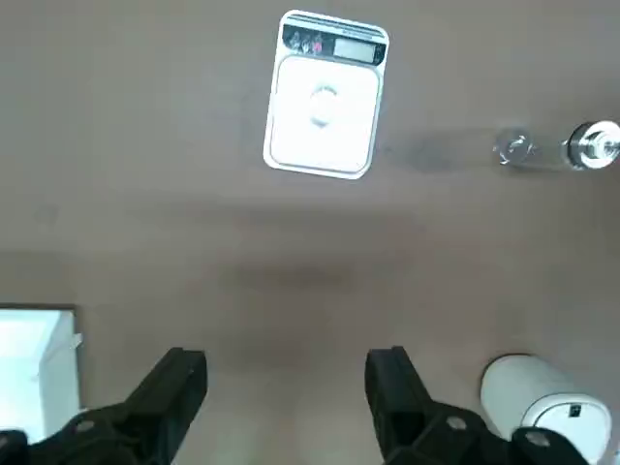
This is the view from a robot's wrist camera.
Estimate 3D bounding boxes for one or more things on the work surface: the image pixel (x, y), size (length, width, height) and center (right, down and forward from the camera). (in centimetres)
- white digital scale: [326, 84]; [20.5, 14.7, 3.3]; [2.0, -18.4, 51.6] cm

